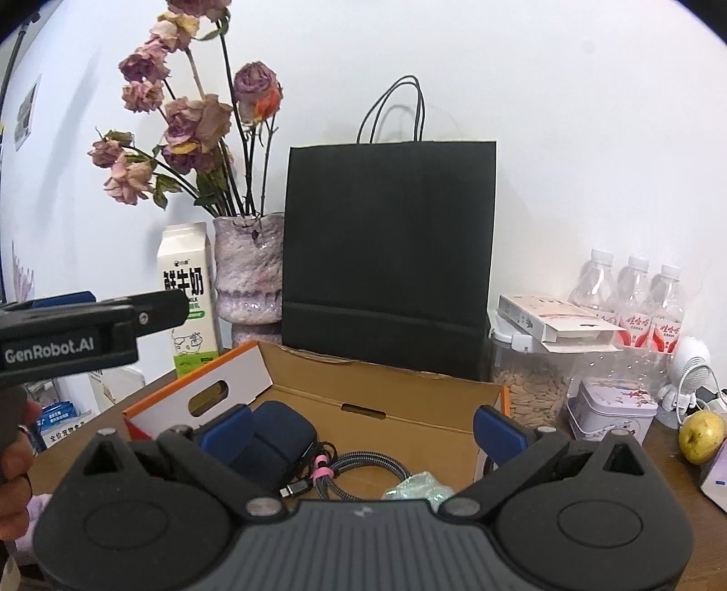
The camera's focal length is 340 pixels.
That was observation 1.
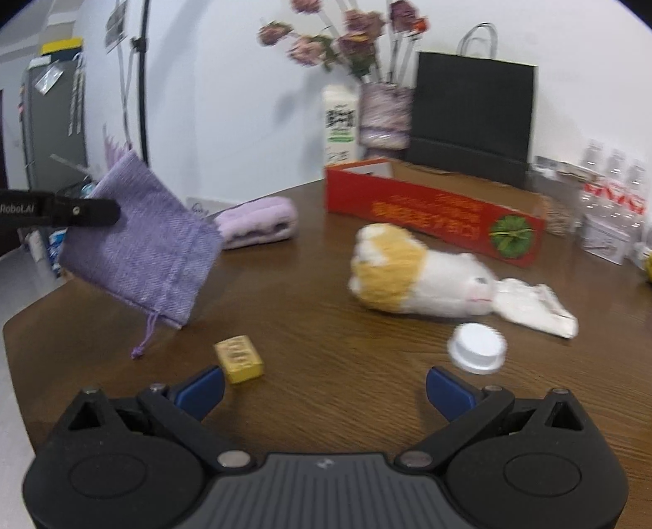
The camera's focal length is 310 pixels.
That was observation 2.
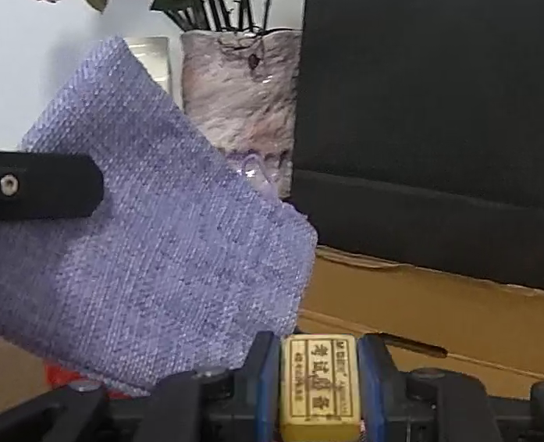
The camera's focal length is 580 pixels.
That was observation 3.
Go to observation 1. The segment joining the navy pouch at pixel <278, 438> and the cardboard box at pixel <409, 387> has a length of 160 mm.
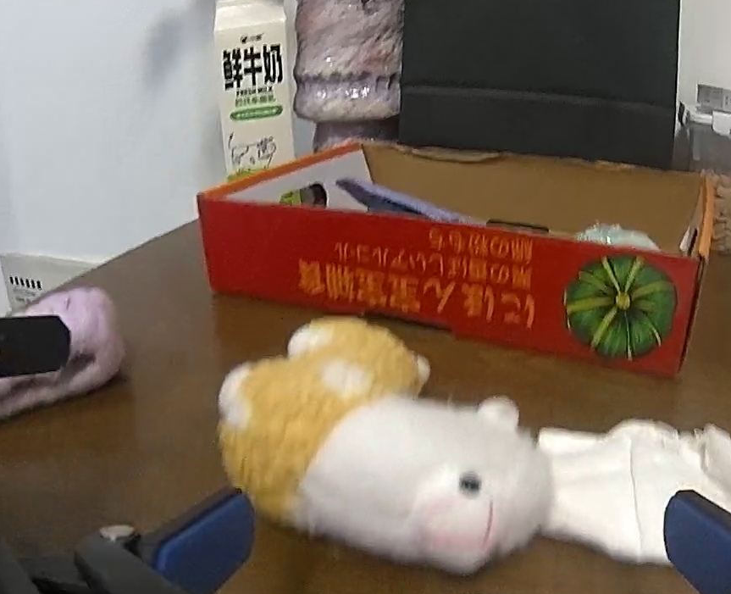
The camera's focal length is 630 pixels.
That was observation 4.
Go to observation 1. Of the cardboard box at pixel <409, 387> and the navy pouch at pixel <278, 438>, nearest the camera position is the navy pouch.
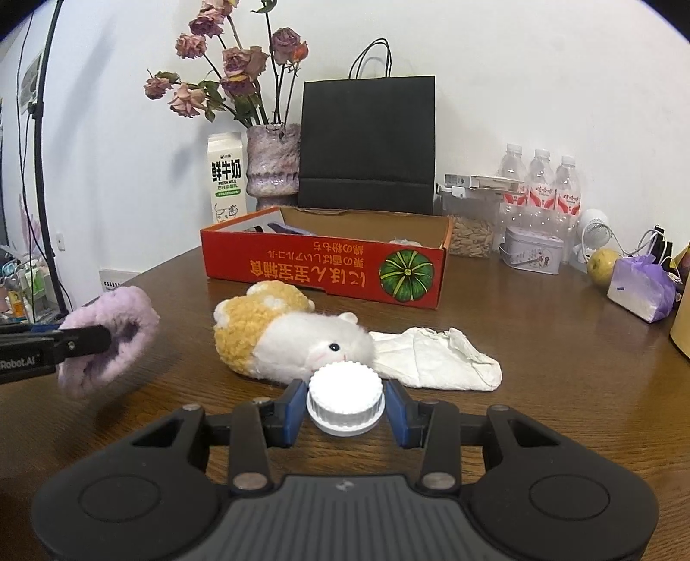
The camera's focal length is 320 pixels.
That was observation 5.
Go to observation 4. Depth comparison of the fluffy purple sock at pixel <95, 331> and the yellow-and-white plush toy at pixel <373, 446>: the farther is the fluffy purple sock.
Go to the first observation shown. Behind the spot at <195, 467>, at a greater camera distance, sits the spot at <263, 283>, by 358 mm.
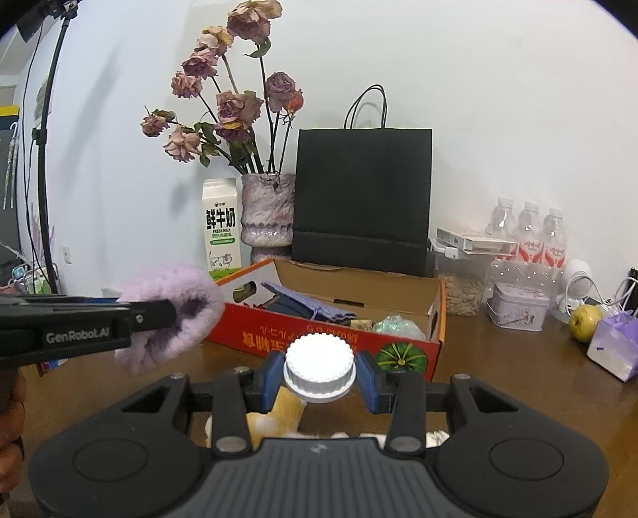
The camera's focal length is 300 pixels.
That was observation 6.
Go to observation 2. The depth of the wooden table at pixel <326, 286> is 285 mm.
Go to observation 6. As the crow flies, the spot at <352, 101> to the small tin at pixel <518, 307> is 526 mm.
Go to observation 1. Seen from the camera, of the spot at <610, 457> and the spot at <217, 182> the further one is the spot at <217, 182>.
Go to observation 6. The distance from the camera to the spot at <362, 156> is 478 mm.
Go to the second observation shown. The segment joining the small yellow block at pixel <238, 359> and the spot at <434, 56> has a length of 641 mm.
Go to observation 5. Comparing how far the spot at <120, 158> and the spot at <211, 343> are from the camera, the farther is the spot at <120, 158>.
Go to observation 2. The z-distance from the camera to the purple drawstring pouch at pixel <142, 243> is 203 mm.
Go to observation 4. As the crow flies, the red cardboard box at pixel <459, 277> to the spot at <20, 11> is 1028 mm.
